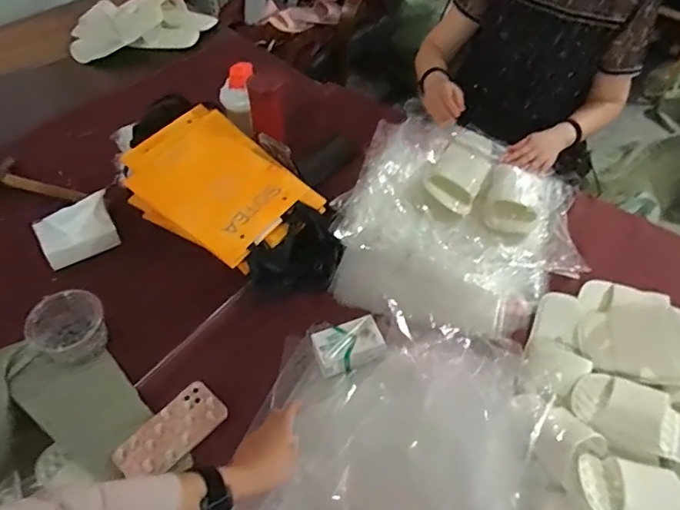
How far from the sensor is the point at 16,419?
856 mm

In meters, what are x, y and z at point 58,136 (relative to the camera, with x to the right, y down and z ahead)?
(-0.607, -0.257, 1.099)

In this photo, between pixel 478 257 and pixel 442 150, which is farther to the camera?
pixel 442 150

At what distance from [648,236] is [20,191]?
1269 millimetres

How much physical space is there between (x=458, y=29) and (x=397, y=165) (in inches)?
18.31

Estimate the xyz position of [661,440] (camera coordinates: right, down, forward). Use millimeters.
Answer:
(438, 253, 694)

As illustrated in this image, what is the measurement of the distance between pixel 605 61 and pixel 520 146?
27.8 centimetres

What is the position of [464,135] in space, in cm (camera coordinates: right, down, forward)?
(27.4, -26.3, 112.0)

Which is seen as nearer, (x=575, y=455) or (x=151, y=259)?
(x=575, y=455)

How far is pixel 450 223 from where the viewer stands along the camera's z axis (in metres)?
0.960

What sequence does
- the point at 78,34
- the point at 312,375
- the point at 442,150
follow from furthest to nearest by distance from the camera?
the point at 78,34 > the point at 442,150 > the point at 312,375

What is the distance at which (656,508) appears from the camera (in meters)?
0.632

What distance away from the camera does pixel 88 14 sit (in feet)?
4.227

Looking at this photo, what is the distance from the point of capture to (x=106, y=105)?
1.194m

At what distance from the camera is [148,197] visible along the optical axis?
925 millimetres

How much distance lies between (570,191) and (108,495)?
99.4 centimetres

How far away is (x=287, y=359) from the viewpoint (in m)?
0.838

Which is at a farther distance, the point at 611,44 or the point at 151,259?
the point at 611,44

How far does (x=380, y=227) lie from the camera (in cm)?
95.2

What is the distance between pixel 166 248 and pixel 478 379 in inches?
23.95

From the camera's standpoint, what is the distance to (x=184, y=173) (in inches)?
36.66

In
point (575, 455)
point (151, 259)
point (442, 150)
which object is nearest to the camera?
point (575, 455)

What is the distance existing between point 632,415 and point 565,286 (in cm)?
26.3
